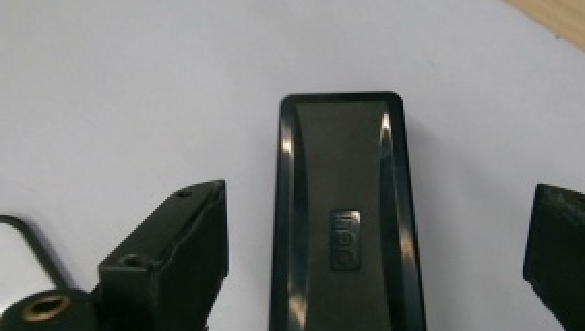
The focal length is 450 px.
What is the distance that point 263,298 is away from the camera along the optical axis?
169 millimetres

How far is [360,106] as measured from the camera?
6.67 inches

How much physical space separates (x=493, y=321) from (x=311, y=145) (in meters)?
0.092

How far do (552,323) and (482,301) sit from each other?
25 mm

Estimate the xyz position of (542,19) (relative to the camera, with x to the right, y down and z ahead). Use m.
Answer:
(0.128, -0.075, 0.220)

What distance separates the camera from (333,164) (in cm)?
15.9

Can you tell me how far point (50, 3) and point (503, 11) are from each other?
0.810 feet

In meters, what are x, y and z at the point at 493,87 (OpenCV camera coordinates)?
(0.094, -0.036, 0.203)

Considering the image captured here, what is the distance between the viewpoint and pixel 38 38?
0.251 meters

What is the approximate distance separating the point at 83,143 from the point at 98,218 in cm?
4.0

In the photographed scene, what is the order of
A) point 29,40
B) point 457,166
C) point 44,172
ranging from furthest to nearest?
point 29,40
point 44,172
point 457,166

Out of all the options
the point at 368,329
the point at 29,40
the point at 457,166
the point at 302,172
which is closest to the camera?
the point at 368,329

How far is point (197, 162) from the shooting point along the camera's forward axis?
20.2 cm

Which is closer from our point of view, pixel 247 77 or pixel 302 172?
pixel 302 172

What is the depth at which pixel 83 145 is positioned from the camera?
213 millimetres

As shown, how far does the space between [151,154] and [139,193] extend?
0.020 m

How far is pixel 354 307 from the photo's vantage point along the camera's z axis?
134mm

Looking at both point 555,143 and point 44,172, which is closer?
point 555,143

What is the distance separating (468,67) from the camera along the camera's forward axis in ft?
0.690

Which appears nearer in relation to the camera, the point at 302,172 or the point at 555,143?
the point at 302,172

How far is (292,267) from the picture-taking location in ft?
0.467

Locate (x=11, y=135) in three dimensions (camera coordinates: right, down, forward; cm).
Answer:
(-13.1, -1.4, 22.1)

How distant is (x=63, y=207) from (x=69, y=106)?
0.055 metres
